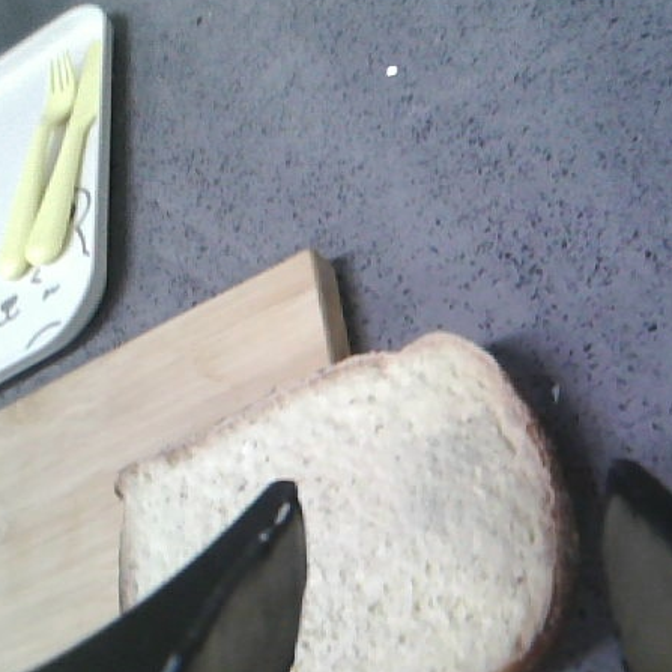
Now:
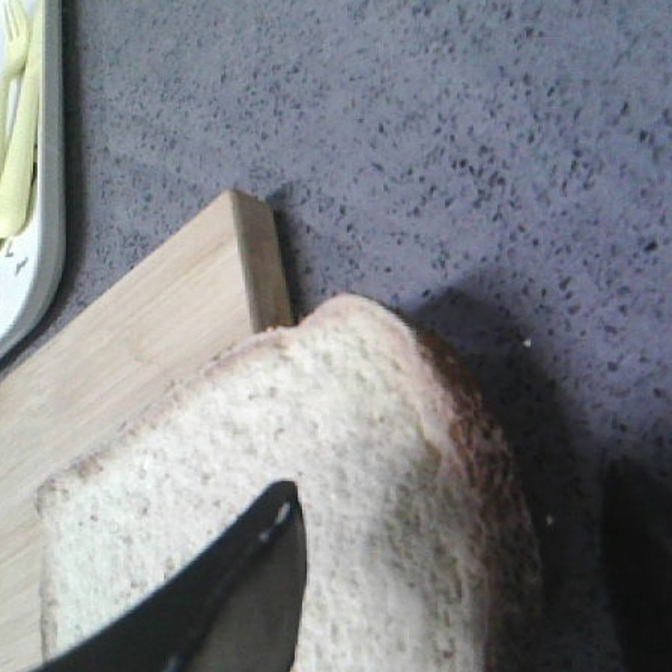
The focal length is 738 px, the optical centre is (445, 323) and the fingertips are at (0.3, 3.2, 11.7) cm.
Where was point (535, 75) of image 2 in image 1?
[569, 202]
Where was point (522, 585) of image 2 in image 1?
[571, 537]
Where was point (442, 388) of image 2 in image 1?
[520, 400]
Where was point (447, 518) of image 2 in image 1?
[523, 488]
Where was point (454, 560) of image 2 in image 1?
[528, 515]
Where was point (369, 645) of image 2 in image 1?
[457, 576]
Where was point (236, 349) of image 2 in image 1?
[340, 366]
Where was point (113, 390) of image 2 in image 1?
[178, 400]
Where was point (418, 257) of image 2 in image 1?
[467, 319]
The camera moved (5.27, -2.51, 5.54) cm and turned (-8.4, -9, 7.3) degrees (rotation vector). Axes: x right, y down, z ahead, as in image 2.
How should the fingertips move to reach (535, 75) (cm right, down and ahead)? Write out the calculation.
In image 1: (569, 202)
Lens distortion: small
With the camera's turn undone = (569, 202) rotated by (8.4, 9, -7.3) degrees = (674, 56)
Disparity in x = 674 - 535 = 139 px
Pixels from centre = 674 - 445 = 229 px
Depth = (focal length * move right - pixels from centre * move ahead) / disparity = (738 * 5.27 - 229 * 5.54) / 139 = (3889.26 - 1268.66) / 139 = 2620.6 / 139 = 18.9 cm
Right of the camera = (x - centre x) * depth / focal length = (535 - 445) * 18.9 / 738 = 2.3 cm
Down from the camera = (y - centre y) * depth / focal length = (75 - 323) * 18.9 / 738 = -6.4 cm
From the fingertips = (right, down, depth) - fingertips = (2.3, -6.4, 18.9) - (0.3, 3.2, 11.7) = (2.0, -9.6, 7.2) cm
Would the fingertips close on that exact spot? no
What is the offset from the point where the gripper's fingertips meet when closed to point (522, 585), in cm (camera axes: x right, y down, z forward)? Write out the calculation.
In image 1: (571, 537)
Lens distortion: small
With the camera's turn undone = (571, 537) rotated by (8.4, 9, -7.3) degrees = (709, 405)
Disparity in x = 709 - 522 = 187 px
Pixels from centre = 709 - 445 = 264 px
Depth = (focal length * move right - pixels from centre * move ahead) / disparity = (738 * 5.27 - 264 * 5.54) / 187 = (3889.26 - 1462.56) / 187 = 2426.7 / 187 = 13.0 cm
Right of the camera = (x - centre x) * depth / focal length = (522 - 445) * 13.0 / 738 = 1.4 cm
Down from the camera = (y - centre y) * depth / focal length = (585 - 323) * 13.0 / 738 = 4.6 cm
From the fingertips = (right, down, depth) - fingertips = (1.4, 4.6, 13.0) - (0.3, 3.2, 11.7) = (1.1, 1.4, 1.3) cm
Would the fingertips close on that exact spot? maybe
